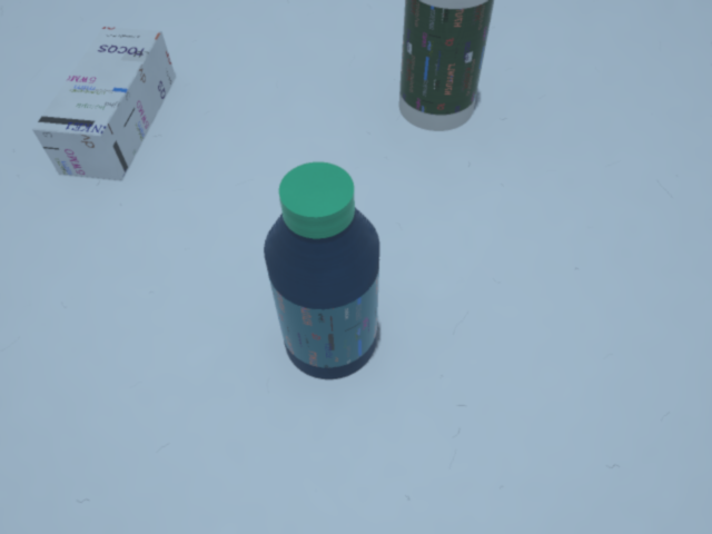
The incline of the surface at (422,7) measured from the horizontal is 90°.
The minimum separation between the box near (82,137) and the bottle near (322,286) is 17 cm.
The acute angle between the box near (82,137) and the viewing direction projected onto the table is 9°.
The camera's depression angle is 54°.
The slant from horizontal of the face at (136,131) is 90°.
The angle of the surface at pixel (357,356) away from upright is 1°.
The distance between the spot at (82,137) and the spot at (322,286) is 23 cm.
